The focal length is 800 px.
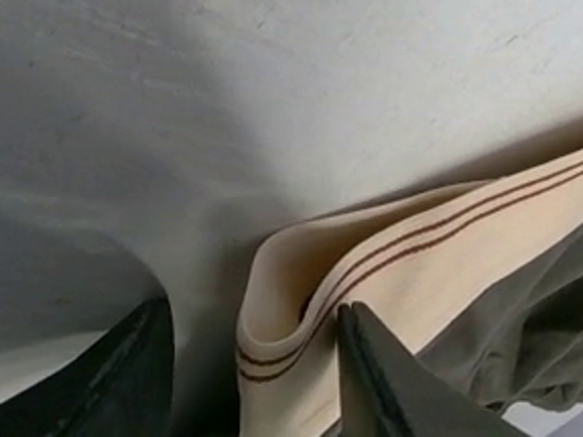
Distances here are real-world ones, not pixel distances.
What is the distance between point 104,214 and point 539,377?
235mm

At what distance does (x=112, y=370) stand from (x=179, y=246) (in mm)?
35

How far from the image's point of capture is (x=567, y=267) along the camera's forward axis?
0.800 ft

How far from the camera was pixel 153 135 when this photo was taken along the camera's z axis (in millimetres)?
109

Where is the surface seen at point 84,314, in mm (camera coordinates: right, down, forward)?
(-36, 17, 139)

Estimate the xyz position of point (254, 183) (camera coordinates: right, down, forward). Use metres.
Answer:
(-0.006, -0.006, 0.132)

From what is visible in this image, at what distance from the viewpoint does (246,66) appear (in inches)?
4.22

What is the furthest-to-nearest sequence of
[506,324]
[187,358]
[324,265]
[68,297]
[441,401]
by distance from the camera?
[506,324] → [187,358] → [324,265] → [68,297] → [441,401]

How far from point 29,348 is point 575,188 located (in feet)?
0.416

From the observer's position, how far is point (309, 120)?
126 millimetres

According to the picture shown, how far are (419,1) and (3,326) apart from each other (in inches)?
3.25

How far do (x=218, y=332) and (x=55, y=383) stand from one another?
0.247 ft

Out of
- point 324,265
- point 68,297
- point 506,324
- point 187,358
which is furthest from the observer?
point 506,324

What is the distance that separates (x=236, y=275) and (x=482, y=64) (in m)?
0.061

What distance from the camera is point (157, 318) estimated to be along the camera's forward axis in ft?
0.440

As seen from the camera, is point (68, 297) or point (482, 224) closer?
point (68, 297)

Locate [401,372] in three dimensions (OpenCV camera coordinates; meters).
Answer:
(0.014, 0.020, 0.104)

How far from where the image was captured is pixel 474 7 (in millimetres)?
123

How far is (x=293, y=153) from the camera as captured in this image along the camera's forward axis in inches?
5.16

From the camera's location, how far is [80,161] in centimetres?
10.5

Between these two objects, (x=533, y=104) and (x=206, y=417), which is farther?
(x=206, y=417)

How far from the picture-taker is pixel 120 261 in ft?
0.428

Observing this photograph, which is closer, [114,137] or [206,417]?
[114,137]
